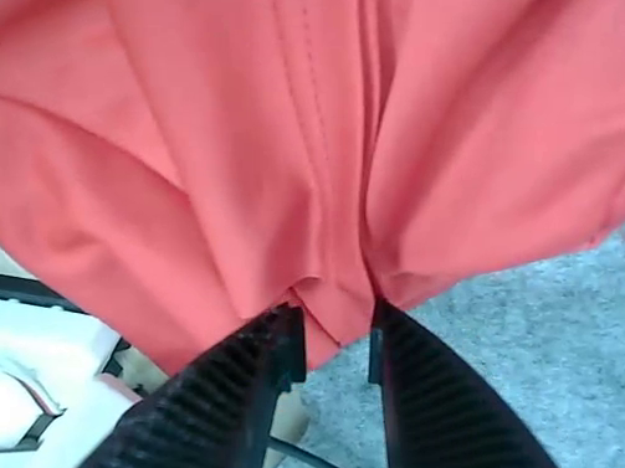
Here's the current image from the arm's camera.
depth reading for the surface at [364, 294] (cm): 13
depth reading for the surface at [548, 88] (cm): 10
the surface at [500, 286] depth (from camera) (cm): 14
